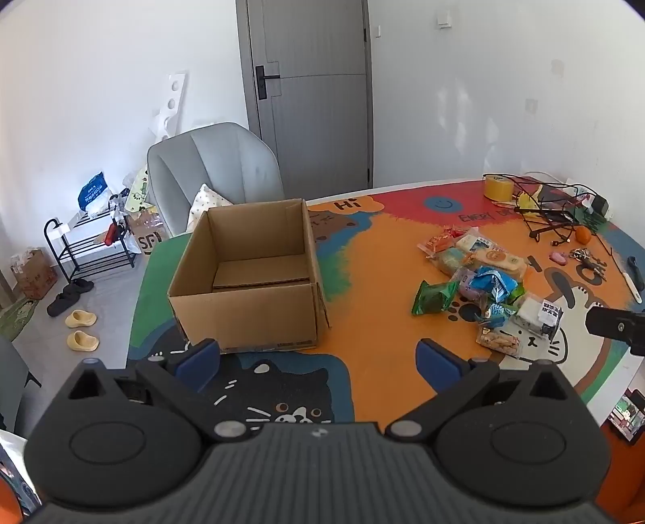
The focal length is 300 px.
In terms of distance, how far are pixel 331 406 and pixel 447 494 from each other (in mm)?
259

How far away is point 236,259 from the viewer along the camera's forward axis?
0.479 m

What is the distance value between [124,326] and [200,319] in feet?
4.856

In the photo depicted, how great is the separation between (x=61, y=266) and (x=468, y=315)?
2.422 meters

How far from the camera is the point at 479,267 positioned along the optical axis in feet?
1.290

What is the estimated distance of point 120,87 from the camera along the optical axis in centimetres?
131.3

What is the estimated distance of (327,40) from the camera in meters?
1.551

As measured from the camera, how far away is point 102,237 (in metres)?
1.706

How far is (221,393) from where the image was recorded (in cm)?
29.5

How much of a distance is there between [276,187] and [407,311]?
0.789 meters

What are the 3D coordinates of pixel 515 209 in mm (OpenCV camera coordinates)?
(459, -141, 578)

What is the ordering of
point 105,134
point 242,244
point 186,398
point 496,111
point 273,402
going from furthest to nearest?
point 105,134
point 496,111
point 242,244
point 273,402
point 186,398

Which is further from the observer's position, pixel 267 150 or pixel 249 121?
pixel 249 121

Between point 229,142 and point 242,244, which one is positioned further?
point 229,142

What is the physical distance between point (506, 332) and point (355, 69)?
6.625 feet

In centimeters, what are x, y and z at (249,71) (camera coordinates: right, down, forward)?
(-43.2, -124.0, 154.7)

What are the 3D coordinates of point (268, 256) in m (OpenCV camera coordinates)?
(-0.080, -0.021, 0.482)

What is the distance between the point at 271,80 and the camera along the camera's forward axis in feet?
5.328

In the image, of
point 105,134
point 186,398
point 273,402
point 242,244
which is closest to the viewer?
point 186,398

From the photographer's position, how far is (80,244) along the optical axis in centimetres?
172.7

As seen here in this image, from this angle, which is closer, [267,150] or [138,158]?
[267,150]

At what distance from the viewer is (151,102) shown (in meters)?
1.452

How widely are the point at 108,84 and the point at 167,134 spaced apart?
602mm
